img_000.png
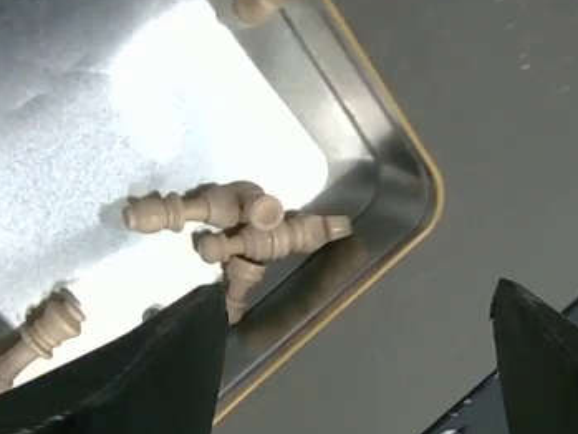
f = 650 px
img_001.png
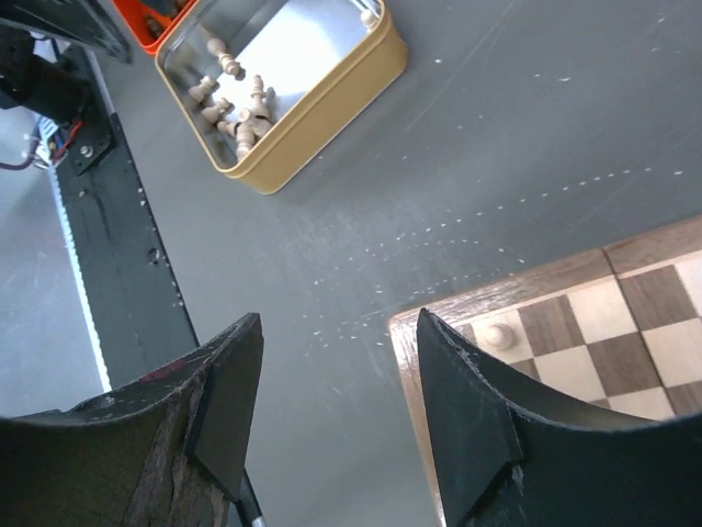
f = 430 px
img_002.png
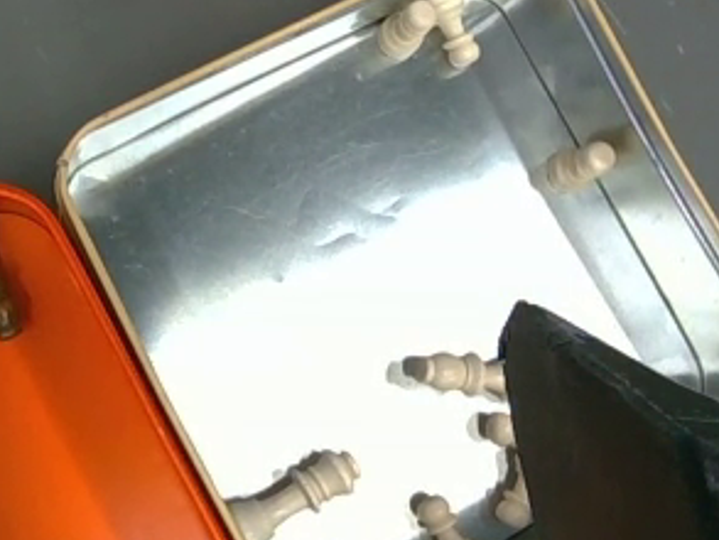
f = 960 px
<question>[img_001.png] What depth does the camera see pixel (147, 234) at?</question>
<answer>0.457 m</answer>
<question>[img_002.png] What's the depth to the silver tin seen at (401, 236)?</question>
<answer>0.345 m</answer>
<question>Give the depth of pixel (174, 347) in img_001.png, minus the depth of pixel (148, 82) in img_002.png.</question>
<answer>0.083 m</answer>
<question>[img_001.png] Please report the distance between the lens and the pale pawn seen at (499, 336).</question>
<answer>0.267 m</answer>
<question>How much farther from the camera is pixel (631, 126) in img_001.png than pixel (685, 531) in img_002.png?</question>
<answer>0.182 m</answer>
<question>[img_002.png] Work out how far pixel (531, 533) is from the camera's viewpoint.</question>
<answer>0.338 m</answer>
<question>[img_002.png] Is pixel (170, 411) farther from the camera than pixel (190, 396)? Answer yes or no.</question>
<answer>no</answer>
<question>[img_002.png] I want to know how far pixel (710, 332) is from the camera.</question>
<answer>0.353 m</answer>
